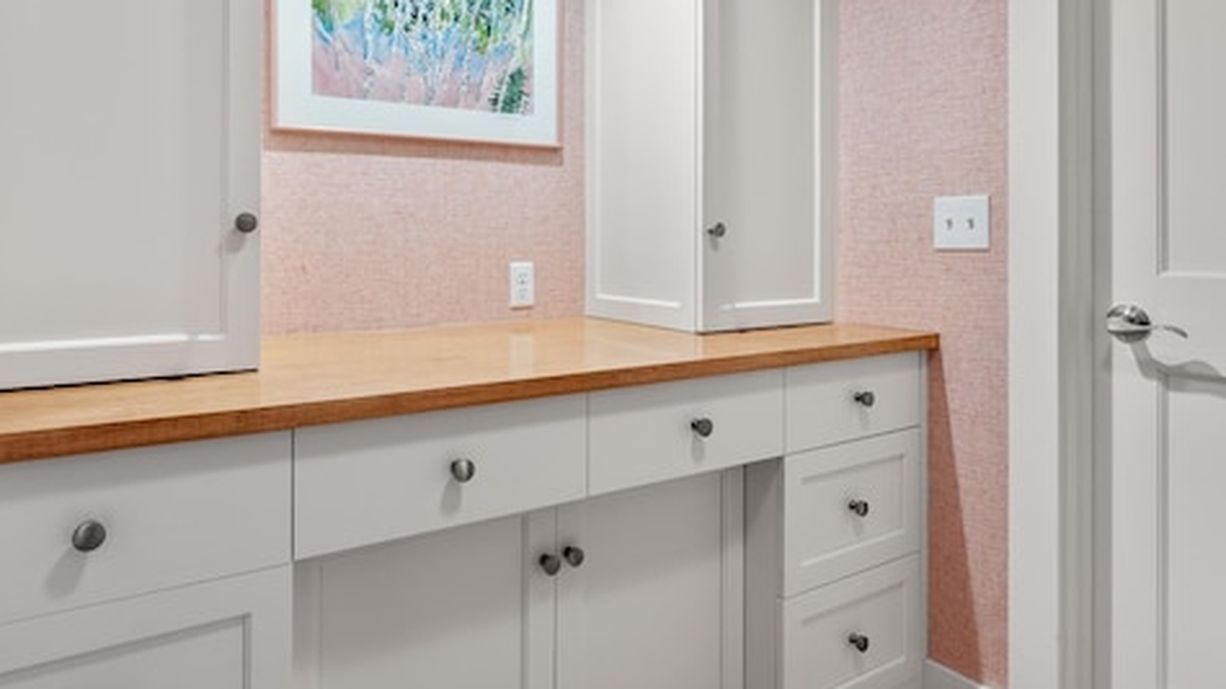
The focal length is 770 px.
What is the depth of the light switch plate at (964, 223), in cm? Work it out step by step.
Edges: (932, 222), (989, 222)
Real span ≈ 12.2 cm
Apparent span = 989 - 932 = 57 px
Distance = focal length * real span / apparent span = 770 * 12.2 / 57 = 164.8 cm
